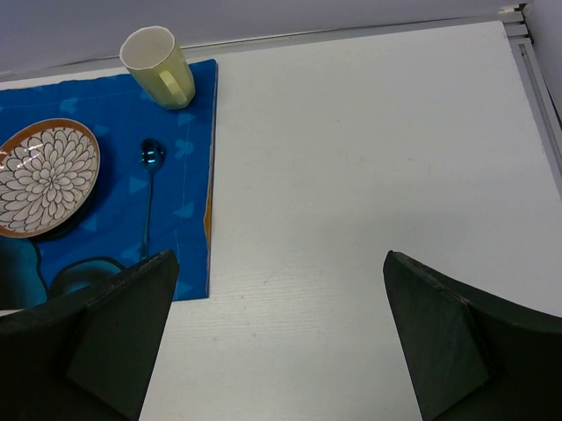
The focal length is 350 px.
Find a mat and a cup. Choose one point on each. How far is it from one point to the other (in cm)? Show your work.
Mat: at (114, 228), depth ≈ 51.5 cm
Cup: at (158, 66), depth ≈ 47.5 cm
Gap in the image plane ≈ 24.0 cm
Depth gap = 51.5 − 47.5 = 4.0 cm
Distance = √(gap in the image plane² + depth gap²) = √(24.0² + 4.0²) = 24.3 cm
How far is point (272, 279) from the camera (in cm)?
45.6
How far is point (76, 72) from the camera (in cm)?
66.2
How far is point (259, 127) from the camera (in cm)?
54.5
